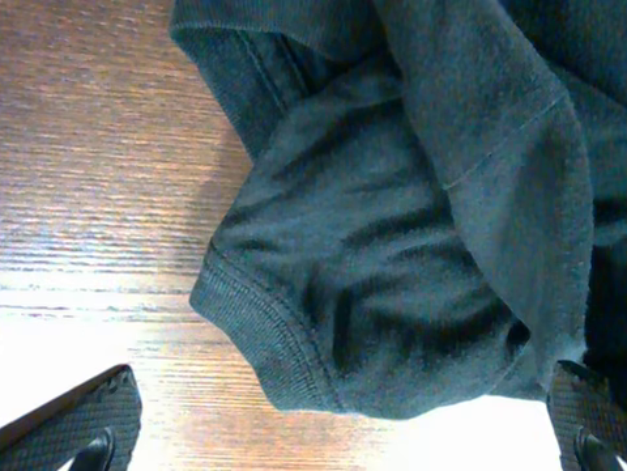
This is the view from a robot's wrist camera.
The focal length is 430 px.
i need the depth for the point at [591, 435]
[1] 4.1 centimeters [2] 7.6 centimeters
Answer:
2
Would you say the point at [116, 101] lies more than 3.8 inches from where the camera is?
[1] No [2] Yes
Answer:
2
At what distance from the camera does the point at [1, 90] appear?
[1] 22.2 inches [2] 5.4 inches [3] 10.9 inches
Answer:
2
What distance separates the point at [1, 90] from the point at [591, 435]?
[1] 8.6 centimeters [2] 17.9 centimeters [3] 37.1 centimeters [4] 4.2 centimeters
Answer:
2
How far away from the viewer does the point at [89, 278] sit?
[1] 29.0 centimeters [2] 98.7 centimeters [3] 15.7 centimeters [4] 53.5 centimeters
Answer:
3
